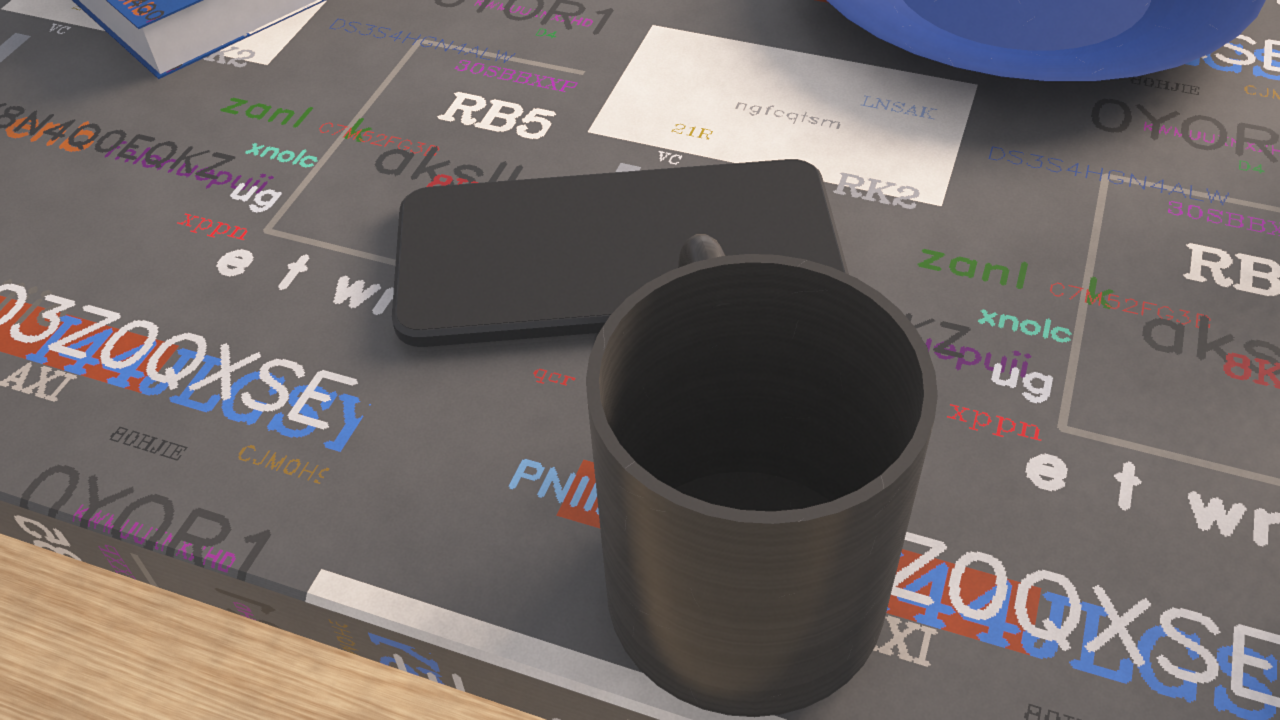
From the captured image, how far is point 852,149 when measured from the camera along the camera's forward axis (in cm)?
47.0

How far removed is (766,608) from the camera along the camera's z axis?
0.28 metres

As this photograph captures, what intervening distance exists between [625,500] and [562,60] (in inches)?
11.52

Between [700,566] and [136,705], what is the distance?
3.739ft

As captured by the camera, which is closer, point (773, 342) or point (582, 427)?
point (773, 342)

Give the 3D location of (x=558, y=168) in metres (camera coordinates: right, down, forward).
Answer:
(-0.032, -0.074, 0.468)

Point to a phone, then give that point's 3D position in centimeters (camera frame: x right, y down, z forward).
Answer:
(587,243), at (-1.9, -4.1, 42.9)

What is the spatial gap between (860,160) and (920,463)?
0.22m

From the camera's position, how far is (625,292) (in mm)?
412

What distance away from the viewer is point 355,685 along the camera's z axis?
48.77 inches

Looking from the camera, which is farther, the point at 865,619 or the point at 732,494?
the point at 732,494

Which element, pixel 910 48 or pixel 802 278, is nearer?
pixel 802 278

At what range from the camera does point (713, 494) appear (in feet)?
1.19

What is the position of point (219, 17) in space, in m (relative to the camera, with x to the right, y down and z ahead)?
(-0.180, -0.147, 0.519)

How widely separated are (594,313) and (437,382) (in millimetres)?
57

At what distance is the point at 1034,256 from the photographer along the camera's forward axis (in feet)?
1.41

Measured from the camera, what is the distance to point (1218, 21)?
49.0 cm

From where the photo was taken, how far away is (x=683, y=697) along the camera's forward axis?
0.32 m
